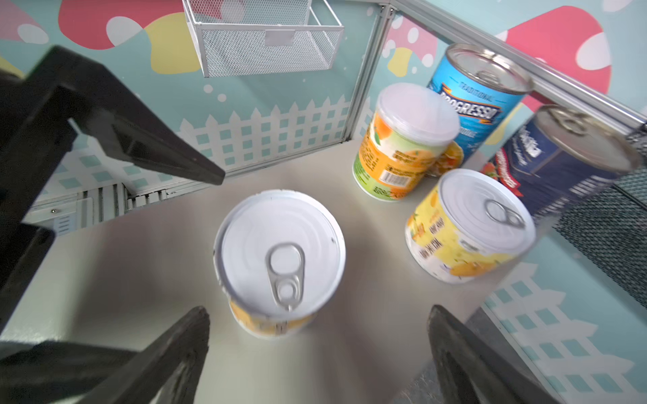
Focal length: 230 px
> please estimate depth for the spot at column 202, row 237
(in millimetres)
approximately 190 mm
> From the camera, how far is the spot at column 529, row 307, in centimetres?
approximately 51.5 cm
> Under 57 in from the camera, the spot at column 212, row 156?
yes
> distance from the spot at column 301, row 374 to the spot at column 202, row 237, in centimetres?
approximately 12.2 cm
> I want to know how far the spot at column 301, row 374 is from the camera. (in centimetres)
approximately 14.9 cm
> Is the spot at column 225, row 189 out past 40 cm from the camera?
no
